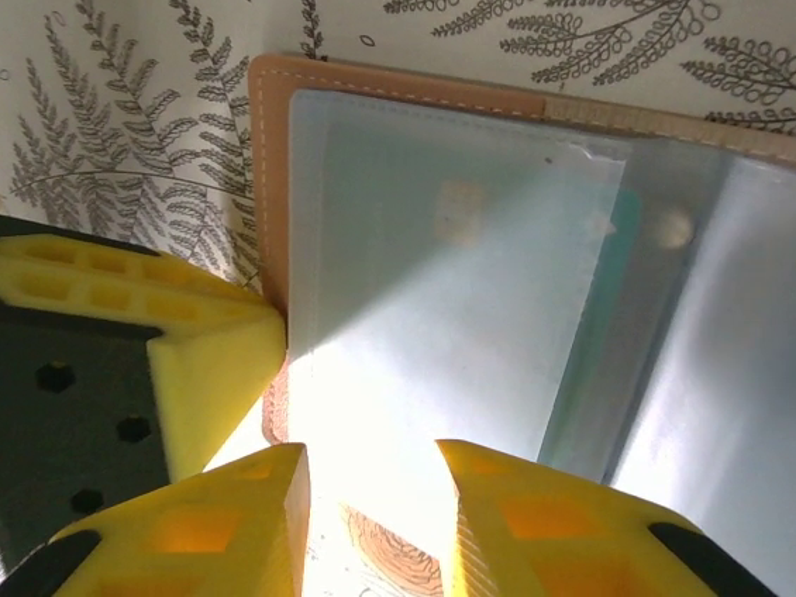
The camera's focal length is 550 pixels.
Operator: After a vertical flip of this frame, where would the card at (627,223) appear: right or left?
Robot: right
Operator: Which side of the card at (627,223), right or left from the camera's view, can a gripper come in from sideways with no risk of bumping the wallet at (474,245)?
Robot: right
